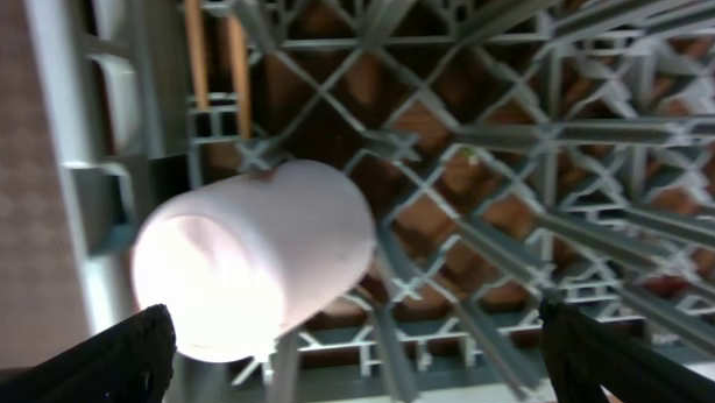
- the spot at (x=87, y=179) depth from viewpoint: 12 centimeters
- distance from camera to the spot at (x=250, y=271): 11 centimeters
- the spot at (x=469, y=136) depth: 20 centimeters
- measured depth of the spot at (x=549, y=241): 23 centimeters
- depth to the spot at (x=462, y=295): 24 centimeters
